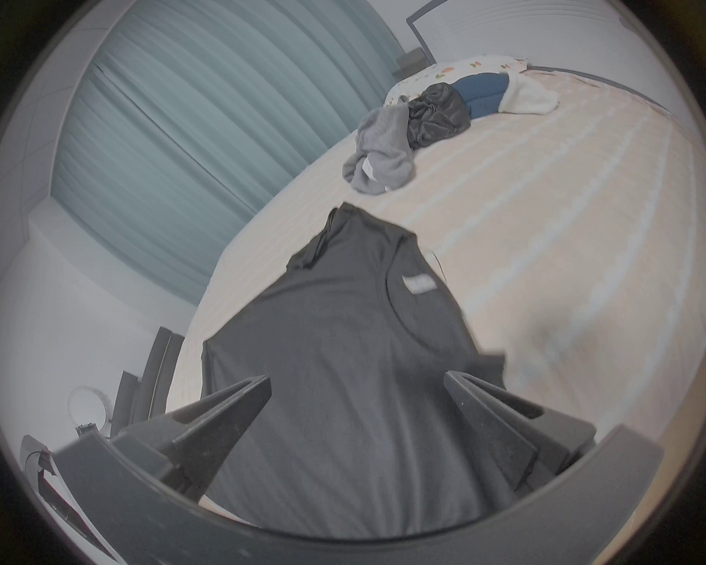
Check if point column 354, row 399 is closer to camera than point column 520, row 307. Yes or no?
no
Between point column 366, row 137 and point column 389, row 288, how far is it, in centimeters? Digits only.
33.0
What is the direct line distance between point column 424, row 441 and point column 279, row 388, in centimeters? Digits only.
19.4
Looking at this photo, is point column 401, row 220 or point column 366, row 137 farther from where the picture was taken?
point column 366, row 137
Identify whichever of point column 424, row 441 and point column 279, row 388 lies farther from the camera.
point column 279, row 388
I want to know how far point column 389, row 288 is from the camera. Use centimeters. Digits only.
21.7
